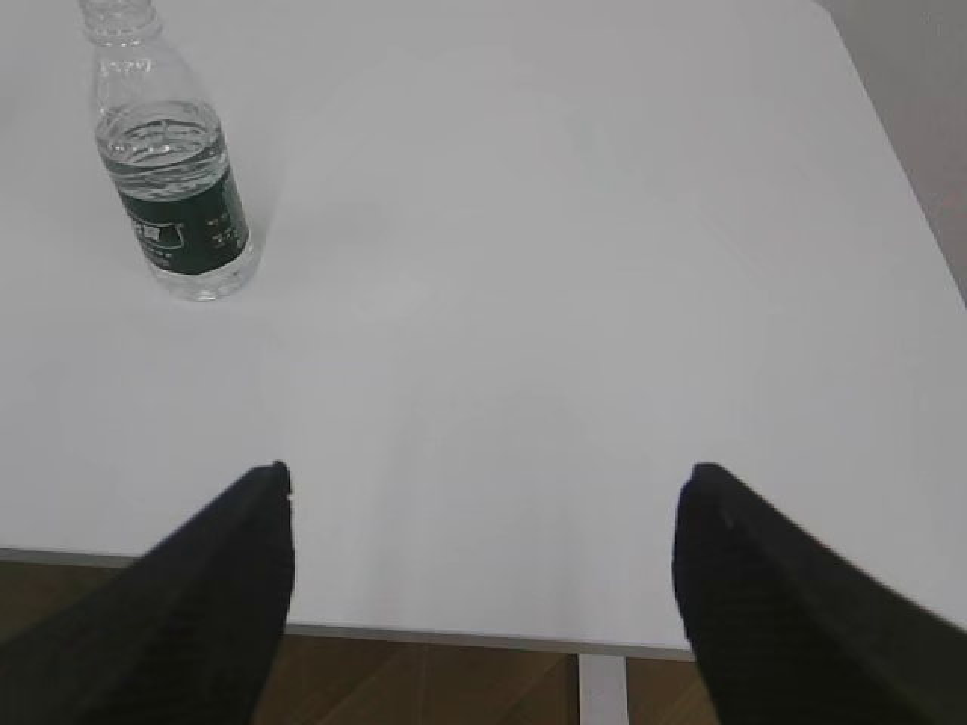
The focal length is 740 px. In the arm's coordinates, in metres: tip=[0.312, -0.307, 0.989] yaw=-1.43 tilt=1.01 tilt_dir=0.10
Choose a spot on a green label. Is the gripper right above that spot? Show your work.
Green label: at (192, 234)
Going straight down, the gripper lands at: (440, 697)
Error right in the picture ≈ -0.135 m
Error up in the picture ≈ 0.219 m
Picture right, in the arm's axes = (cos(yaw), sin(yaw)) = (cos(-1.43), sin(-1.43)) = (0.140, -0.990)
Picture up, in the arm's axes = (-sin(yaw), cos(yaw)) = (0.990, 0.140)
Move = error right × picture right + error up × picture up = -0.135 × (0.140, -0.990) + 0.219 × (0.990, 0.140) = (0.198, 0.164) m
New position = tip + move = (0.312, -0.307) + (0.198, 0.164) = (0.510, -0.143) m
Distance to move = √(0.198² + 0.164²) = 0.257 m
Lined up (within 0.02 m)? 0.257 ≥ 0.02, so no
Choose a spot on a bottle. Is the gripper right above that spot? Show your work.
Bottle: at (156, 121)
Going straight down, the gripper lands at: (440, 697)
Error right in the picture ≈ -0.140 m
Error up in the picture ≈ 0.238 m
Picture right, in the arm's axes = (cos(yaw), sin(yaw)) = (cos(-1.43), sin(-1.43)) = (0.140, -0.990)
Picture up, in the arm's axes = (-sin(yaw), cos(yaw)) = (0.990, 0.140)
Move = error right × picture right + error up × picture up = -0.140 × (0.140, -0.990) + 0.238 × (0.990, 0.140) = (0.216, 0.172) m
New position = tip + move = (0.312, -0.307) + (0.216, 0.172) = (0.528, -0.135) m
Distance to move = √(0.216² + 0.172²) = 0.276 m
Lined up (within 0.02 m)? 0.276 ≥ 0.02, so no
